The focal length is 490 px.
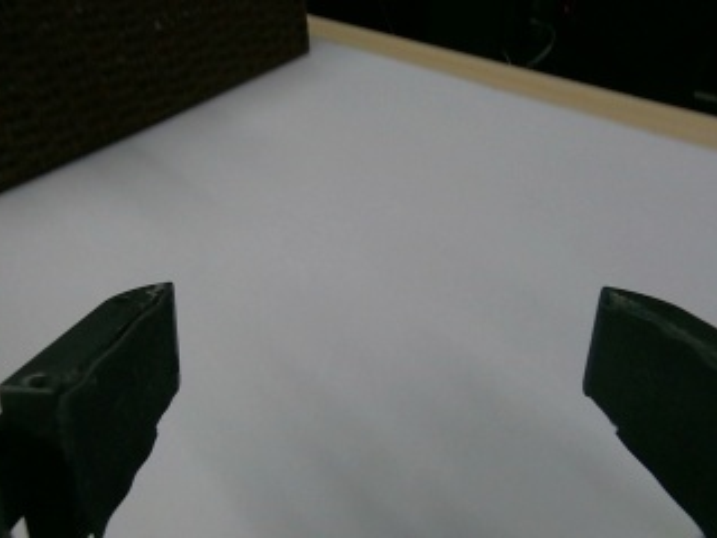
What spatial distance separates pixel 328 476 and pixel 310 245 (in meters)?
0.137

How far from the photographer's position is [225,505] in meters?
0.186

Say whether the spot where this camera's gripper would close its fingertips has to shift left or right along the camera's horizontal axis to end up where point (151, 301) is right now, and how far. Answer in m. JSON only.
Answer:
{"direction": "left", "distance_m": 0.038}

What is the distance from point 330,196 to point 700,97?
1.750 meters

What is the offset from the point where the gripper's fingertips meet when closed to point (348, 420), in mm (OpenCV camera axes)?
(-7, 57, 97)

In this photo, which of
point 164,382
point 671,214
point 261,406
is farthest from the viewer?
point 671,214

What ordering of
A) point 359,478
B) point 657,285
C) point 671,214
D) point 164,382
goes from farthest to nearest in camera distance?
point 671,214 → point 657,285 → point 359,478 → point 164,382

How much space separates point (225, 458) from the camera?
200 mm

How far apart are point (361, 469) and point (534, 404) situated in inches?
3.08

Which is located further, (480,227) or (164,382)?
(480,227)

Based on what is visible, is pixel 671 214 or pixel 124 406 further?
pixel 671 214

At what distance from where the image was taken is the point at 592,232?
0.922 ft

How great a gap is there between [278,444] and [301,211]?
6.12 inches

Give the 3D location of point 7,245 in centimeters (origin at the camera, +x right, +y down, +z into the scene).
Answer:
(-23.1, -1.6, 30.6)

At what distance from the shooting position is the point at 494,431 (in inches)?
7.97

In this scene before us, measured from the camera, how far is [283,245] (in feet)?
0.951

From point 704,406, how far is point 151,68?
1.396ft

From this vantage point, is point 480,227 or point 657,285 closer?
point 657,285

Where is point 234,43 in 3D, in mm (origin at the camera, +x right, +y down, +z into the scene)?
(-113, -204, 434)

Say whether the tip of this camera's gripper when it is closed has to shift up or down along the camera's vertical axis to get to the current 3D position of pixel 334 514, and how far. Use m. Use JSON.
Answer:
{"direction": "down", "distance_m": 0.084}

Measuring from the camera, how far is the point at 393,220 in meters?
0.299

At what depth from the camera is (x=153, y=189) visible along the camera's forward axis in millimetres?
340

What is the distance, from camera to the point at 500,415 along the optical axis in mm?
207

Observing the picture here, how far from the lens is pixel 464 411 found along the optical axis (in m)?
0.209

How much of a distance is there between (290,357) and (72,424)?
0.579ft

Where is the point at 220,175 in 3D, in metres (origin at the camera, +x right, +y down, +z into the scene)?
(-0.100, -0.067, 0.348)

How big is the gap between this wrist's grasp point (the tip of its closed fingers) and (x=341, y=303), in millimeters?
144
